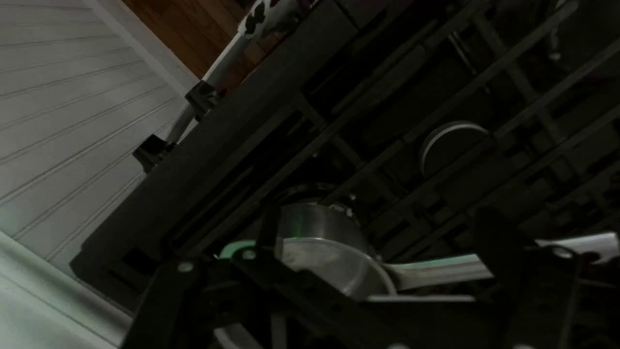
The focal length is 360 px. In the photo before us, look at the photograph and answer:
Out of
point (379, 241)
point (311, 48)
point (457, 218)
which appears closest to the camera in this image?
point (311, 48)

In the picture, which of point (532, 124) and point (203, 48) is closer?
point (532, 124)

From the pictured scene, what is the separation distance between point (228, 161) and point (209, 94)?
0.098 metres

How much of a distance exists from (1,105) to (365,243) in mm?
614

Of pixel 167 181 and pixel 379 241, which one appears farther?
pixel 379 241

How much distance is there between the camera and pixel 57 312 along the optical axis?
0.431 metres

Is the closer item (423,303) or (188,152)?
(423,303)

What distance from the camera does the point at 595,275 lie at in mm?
112

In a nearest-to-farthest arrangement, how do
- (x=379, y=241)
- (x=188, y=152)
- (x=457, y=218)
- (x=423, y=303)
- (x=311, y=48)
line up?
1. (x=423, y=303)
2. (x=311, y=48)
3. (x=188, y=152)
4. (x=457, y=218)
5. (x=379, y=241)

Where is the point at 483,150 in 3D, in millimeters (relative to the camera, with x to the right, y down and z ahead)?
(154, -23, 319)

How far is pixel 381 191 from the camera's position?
0.339m

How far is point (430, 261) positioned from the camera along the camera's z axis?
10.91 inches

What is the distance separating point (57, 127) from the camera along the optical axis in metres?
0.617

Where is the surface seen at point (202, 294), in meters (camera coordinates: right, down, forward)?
(-0.032, 0.034, 0.103)

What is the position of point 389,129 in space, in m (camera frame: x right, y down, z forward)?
(0.085, -0.052, 0.391)

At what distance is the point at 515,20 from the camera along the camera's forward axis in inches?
12.67

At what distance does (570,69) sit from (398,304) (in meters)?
0.342

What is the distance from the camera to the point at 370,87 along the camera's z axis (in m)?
0.296

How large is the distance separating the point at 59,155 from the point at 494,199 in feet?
2.105

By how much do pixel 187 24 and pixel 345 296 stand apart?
50.05 inches

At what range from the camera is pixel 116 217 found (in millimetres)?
357

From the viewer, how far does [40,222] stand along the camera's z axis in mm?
484

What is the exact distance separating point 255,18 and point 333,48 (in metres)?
0.186
